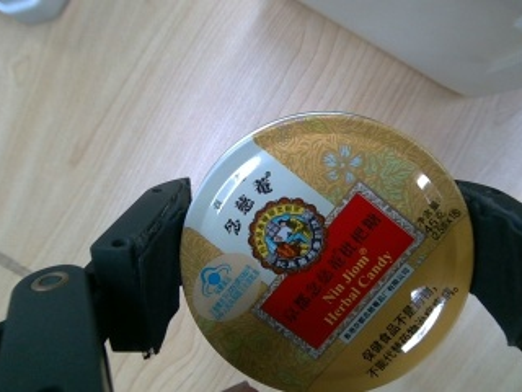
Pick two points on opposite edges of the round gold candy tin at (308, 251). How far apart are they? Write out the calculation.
Physical span ≈ 6.9 cm
Endpoints: (181, 251), (472, 251)
Span in pixels = 472 - 181 = 291 px
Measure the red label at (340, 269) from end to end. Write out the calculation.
Physical span ≈ 3.5 cm
Endpoints: (290, 329), (386, 216)
Span in pixels = √((386 - 290)² + (329 - 216)²) = 148 px
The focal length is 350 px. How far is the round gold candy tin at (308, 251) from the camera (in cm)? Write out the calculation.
Distance from the camera = focal length × physical span / span in pixels = 350 × 6.9 / 291 = 8.3 cm
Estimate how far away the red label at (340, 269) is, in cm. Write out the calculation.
Distance from the camera = focal length × physical span / span in pixels = 350 × 3.5 / 148 = 8.3 cm
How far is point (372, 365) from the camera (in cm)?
8.6
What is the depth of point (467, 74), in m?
0.174
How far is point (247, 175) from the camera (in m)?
0.081
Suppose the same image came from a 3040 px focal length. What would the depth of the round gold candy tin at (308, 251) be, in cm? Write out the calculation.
Distance from the camera = focal length × physical span / span in pixels = 3040 × 6.9 / 291 = 72.1 cm
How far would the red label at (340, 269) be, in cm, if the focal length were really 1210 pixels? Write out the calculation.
Distance from the camera = focal length × physical span / span in pixels = 1210 × 3.5 / 148 = 28.6 cm
